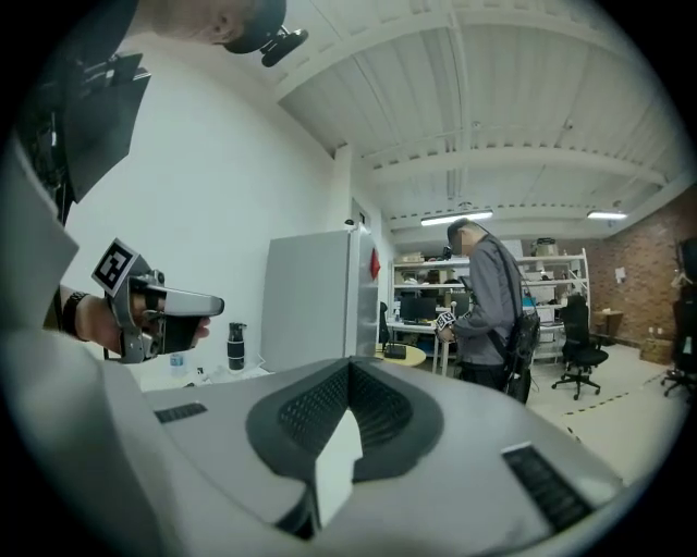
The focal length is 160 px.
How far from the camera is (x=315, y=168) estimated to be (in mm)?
1446

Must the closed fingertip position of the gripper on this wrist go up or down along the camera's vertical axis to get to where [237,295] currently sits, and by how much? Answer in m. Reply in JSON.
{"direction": "down", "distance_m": 0.065}

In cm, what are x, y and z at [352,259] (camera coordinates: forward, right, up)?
(70.3, 1.4, 6.6)

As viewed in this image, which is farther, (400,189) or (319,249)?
(400,189)

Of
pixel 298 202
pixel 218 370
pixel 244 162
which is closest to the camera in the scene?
pixel 218 370

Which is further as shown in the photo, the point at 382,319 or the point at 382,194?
the point at 382,194

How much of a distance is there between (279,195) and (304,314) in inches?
35.64

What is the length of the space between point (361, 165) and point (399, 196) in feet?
3.762

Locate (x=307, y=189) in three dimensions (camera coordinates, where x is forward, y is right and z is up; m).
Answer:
(1.356, -0.371, 0.763)

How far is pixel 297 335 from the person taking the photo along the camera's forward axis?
29.72 inches

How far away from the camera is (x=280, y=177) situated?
109.5 cm

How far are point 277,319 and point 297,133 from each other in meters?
1.623

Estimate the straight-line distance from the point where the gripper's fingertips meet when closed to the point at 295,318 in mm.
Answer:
730

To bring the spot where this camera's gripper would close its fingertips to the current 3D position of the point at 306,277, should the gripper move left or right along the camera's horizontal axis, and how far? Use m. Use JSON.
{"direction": "left", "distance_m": 0.199}

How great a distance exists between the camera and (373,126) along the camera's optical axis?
1.413 m

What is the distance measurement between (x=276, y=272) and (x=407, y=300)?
2625 millimetres

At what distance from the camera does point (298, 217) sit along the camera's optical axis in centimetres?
126.8

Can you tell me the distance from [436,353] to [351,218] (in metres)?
2.327

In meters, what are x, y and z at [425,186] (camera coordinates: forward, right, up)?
(2.343, 1.239, 1.435)

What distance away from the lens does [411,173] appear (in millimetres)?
1859

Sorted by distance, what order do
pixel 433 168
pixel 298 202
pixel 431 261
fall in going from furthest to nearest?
pixel 431 261, pixel 433 168, pixel 298 202

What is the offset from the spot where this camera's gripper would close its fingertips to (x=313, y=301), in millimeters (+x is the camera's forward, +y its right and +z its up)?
(645, -161, -75)

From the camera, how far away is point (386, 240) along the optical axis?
3.370m

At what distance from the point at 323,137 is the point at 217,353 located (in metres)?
2.250

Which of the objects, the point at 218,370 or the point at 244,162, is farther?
the point at 244,162

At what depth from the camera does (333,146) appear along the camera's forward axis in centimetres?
171.3

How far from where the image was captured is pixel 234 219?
814 millimetres
